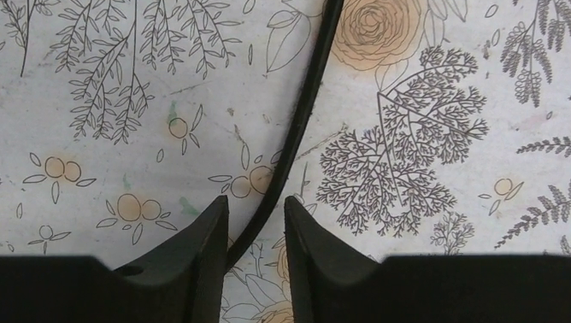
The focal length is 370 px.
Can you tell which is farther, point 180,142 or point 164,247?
point 180,142

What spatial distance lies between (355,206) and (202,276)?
96 millimetres

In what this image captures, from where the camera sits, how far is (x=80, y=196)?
6.21 inches

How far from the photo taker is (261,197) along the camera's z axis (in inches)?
6.30

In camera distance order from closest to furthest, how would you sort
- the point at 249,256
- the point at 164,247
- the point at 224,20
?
the point at 164,247
the point at 224,20
the point at 249,256

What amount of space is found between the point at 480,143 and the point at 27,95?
0.19 m

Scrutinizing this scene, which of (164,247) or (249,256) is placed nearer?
(164,247)

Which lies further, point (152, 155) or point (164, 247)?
point (152, 155)

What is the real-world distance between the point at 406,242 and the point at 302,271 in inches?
3.83

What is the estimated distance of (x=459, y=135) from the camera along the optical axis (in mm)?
156

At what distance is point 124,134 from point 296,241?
3.71 inches

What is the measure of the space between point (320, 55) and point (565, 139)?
0.353 ft

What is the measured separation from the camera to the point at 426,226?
0.17 meters

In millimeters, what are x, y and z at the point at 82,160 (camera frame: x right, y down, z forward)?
(-88, -1, 154)

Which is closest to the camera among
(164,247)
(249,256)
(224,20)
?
(164,247)

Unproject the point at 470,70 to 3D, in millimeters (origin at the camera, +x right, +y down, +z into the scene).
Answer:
(74, -36, 150)

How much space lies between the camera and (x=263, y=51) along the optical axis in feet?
0.48

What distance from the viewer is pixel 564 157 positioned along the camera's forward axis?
0.523 feet

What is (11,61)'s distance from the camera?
5.66 inches

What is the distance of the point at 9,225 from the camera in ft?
0.53

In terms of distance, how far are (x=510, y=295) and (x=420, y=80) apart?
129 millimetres

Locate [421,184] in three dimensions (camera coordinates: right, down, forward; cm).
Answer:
(5.8, 1.0, 16.1)

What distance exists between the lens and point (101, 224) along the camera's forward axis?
0.16m
